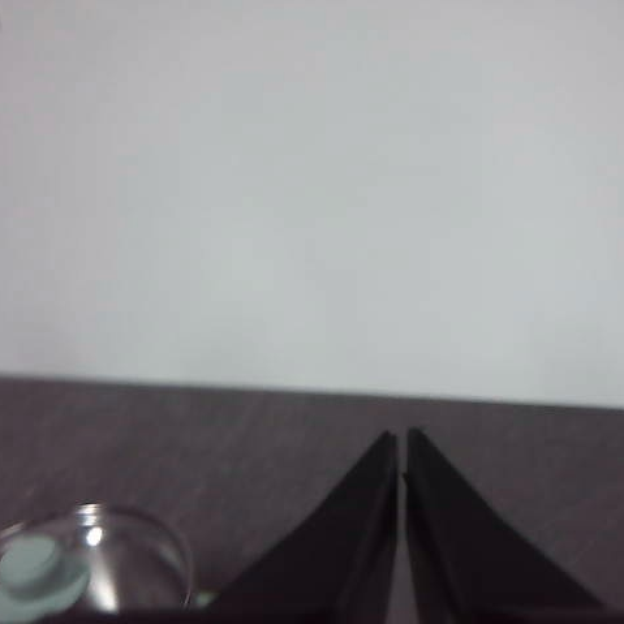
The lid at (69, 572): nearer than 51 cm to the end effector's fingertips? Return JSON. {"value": true}
